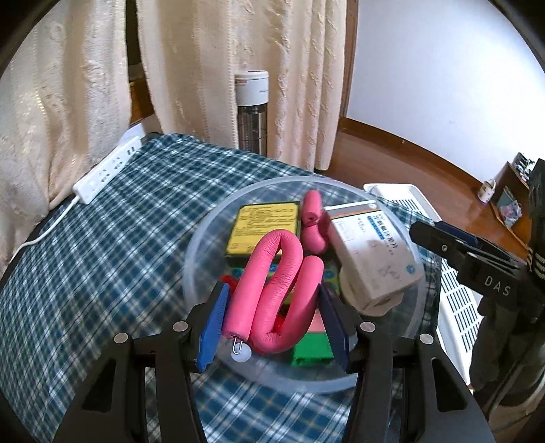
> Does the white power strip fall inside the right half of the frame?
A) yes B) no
B) no
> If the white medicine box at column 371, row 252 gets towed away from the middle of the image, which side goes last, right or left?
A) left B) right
A) left
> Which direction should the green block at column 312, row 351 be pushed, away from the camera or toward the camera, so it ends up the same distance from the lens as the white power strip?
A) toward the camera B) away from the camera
B) away from the camera
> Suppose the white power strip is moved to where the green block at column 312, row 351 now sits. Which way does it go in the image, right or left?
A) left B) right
B) right
